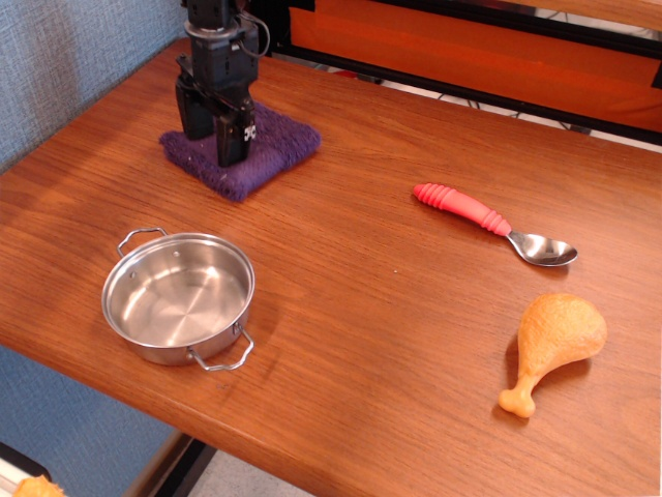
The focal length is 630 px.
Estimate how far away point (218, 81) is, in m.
0.495
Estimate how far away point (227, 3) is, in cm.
46.5
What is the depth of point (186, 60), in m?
0.531
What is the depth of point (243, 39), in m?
0.491
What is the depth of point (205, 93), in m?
0.525
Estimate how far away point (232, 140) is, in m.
0.502
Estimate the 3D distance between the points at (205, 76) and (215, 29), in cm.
4.0
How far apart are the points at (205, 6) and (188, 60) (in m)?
0.077
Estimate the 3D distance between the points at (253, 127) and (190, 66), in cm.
8.2
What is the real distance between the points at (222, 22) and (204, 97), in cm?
7.3
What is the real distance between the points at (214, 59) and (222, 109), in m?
0.040
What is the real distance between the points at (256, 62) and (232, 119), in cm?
5.6
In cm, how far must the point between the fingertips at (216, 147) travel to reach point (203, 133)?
2.6
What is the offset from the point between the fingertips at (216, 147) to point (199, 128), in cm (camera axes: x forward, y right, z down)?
0.9, -1.7, -1.8
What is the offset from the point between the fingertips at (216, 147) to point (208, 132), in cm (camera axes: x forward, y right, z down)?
1.8, -1.1, -1.7
